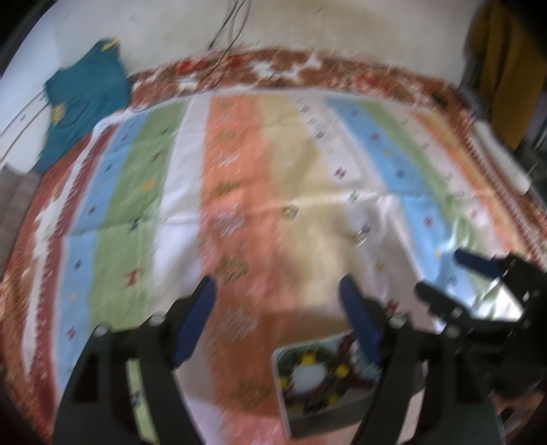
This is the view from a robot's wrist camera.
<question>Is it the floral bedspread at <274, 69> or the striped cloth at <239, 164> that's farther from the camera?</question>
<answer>The floral bedspread</answer>
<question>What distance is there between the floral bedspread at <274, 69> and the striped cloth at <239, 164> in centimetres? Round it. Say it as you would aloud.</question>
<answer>Forty-nine centimetres</answer>
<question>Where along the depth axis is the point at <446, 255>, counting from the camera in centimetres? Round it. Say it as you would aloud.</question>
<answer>Twenty-six centimetres</answer>
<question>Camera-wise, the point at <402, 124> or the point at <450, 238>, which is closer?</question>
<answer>The point at <450, 238></answer>
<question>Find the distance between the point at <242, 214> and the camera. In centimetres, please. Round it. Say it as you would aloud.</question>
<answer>Twenty-eight centimetres</answer>
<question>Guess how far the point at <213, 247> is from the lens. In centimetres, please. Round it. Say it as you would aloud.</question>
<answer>Twenty-five centimetres</answer>
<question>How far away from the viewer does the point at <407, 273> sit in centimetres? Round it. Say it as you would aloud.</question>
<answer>Twenty-four centimetres</answer>
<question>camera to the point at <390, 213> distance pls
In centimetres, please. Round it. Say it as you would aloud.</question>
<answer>Twenty-nine centimetres</answer>
